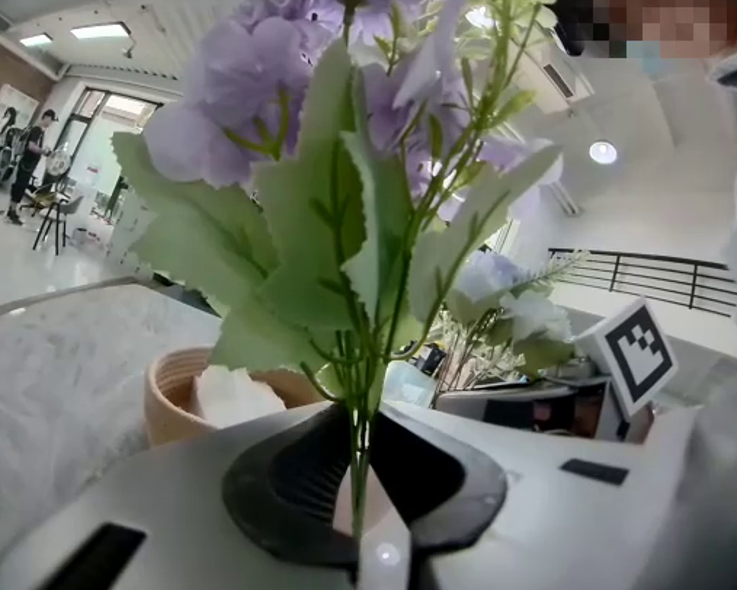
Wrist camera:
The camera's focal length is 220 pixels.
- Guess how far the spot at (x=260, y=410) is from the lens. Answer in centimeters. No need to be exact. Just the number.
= 19
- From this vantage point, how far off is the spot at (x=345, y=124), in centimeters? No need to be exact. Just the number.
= 6
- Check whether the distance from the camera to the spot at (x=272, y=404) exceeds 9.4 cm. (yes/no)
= yes
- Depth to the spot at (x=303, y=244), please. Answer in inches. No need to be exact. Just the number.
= 3
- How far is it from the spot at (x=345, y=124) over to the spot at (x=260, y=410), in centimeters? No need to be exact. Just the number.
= 24
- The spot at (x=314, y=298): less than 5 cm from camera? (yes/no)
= no
